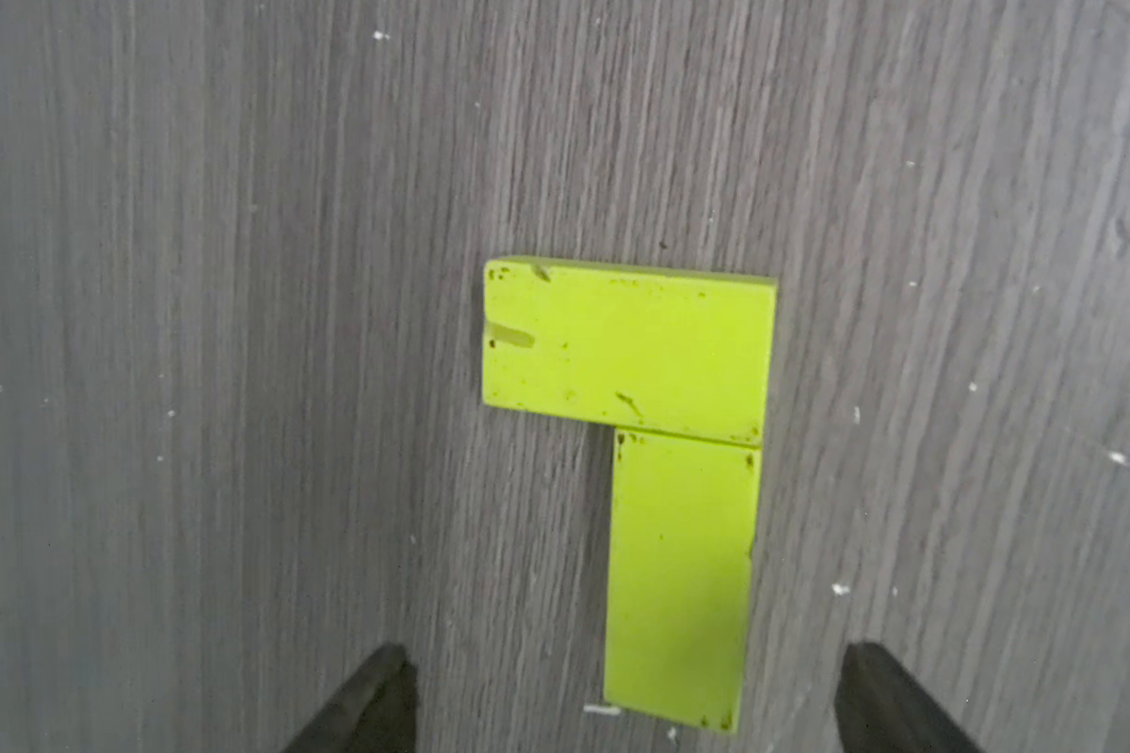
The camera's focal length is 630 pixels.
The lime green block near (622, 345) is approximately 31 mm in width.
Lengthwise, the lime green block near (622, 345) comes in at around 59 mm.
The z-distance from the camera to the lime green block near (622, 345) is 127 mm.
